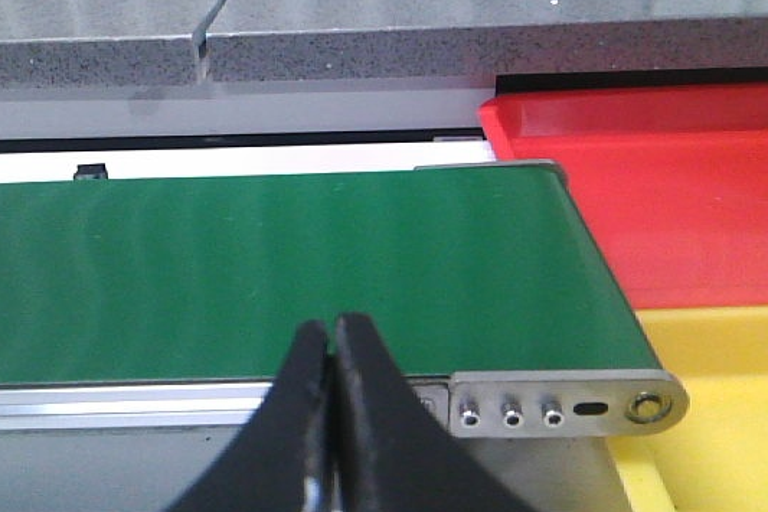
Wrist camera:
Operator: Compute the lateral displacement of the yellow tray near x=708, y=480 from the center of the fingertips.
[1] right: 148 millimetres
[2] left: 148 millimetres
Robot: [1]
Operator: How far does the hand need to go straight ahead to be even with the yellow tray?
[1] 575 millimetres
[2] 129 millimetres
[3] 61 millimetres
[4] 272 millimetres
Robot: [2]
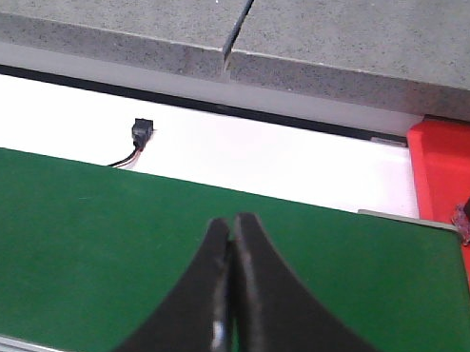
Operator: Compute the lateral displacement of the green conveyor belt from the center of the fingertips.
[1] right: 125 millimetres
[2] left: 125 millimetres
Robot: [2]
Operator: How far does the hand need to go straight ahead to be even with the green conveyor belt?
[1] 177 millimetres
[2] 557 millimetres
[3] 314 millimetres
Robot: [1]
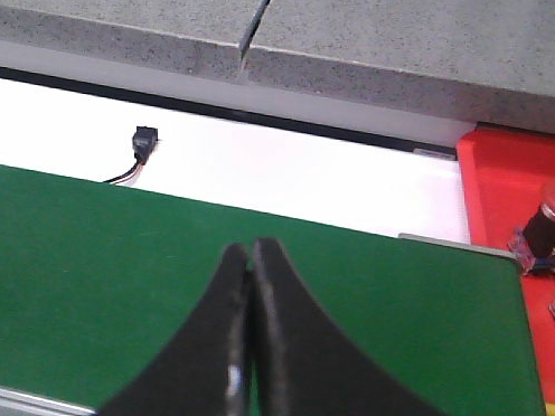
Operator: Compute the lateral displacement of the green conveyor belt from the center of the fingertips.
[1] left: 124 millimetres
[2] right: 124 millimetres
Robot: [1]
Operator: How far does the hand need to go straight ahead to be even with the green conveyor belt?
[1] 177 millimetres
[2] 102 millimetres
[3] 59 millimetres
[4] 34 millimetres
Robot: [1]
